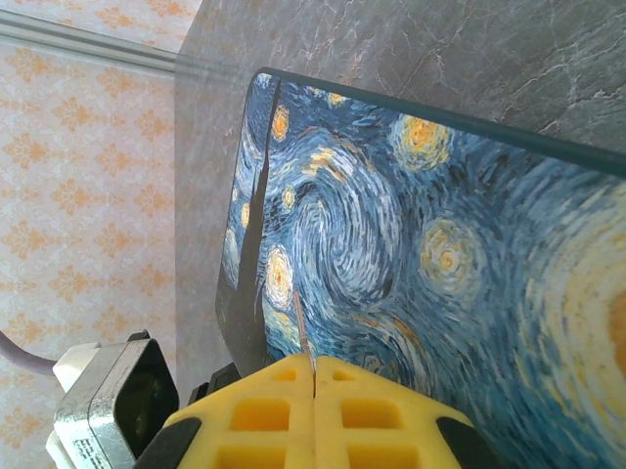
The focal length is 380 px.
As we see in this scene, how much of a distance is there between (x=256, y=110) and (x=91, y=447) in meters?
0.143

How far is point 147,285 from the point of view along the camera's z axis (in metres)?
0.682

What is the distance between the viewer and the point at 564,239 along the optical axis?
59mm

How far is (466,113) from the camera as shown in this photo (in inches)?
6.20

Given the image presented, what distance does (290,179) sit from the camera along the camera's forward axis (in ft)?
0.423

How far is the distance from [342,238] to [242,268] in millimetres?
74

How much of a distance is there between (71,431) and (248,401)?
11.1 centimetres

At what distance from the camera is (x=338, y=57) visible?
0.237m

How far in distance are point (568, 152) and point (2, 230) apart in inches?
29.13

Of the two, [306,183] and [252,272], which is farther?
[252,272]

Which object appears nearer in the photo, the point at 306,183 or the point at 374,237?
the point at 374,237

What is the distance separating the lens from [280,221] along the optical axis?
136mm

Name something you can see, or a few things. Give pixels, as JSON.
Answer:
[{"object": "key", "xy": [311, 355]}]

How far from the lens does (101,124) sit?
0.662 metres

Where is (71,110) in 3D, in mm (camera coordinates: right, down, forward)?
(-415, -204, 641)

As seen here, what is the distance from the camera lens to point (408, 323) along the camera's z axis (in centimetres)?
8.7

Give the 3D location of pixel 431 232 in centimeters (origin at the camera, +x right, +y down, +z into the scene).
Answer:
(2.5, 0.0, 8.2)

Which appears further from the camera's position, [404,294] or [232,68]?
[232,68]
